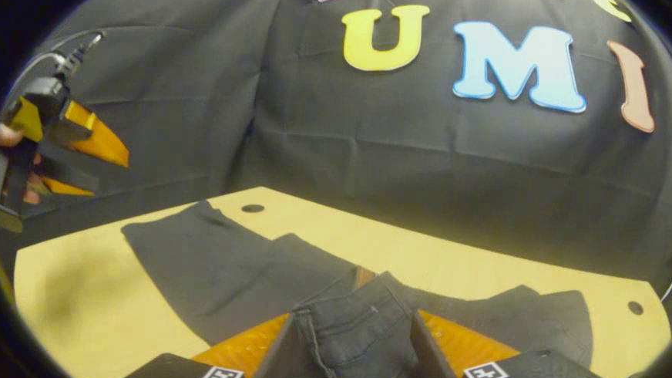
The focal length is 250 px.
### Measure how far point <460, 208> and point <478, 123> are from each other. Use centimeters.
About 26.5 centimeters

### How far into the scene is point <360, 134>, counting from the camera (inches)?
About 30.1 inches

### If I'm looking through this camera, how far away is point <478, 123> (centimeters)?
About 55.4 centimeters

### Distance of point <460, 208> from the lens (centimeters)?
About 62.9 centimeters

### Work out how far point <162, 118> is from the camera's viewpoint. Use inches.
About 28.7 inches

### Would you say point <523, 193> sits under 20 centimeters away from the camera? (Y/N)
N

